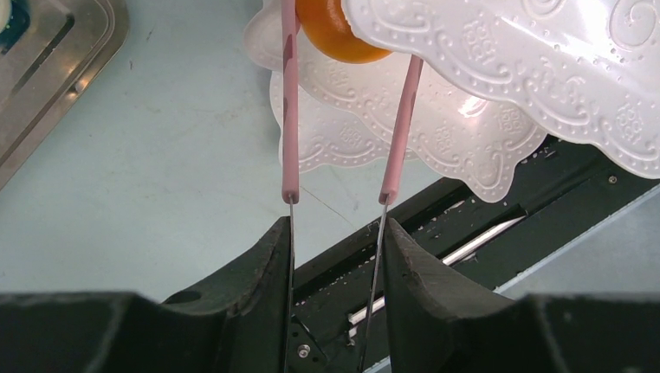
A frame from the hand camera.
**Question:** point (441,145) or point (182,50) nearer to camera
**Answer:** point (441,145)

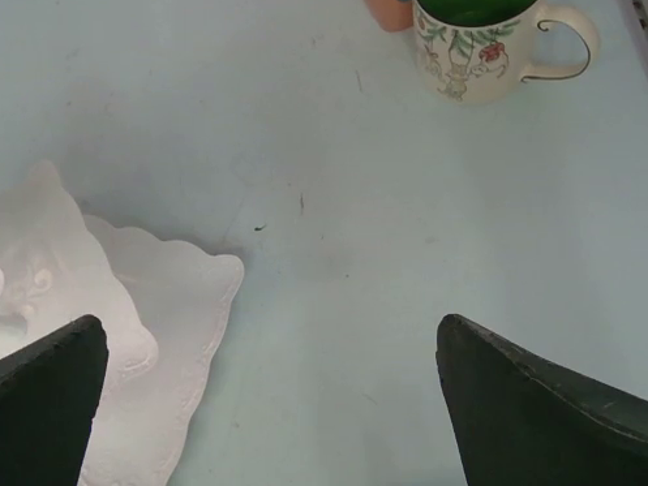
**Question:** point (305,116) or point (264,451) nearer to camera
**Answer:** point (264,451)

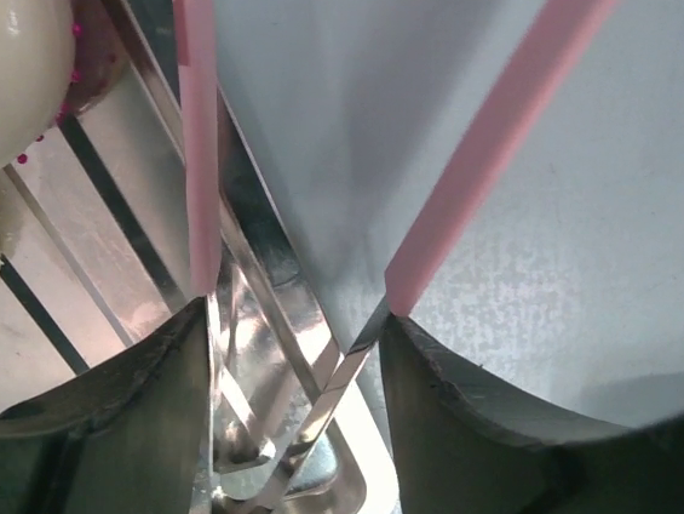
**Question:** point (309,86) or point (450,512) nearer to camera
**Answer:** point (450,512)

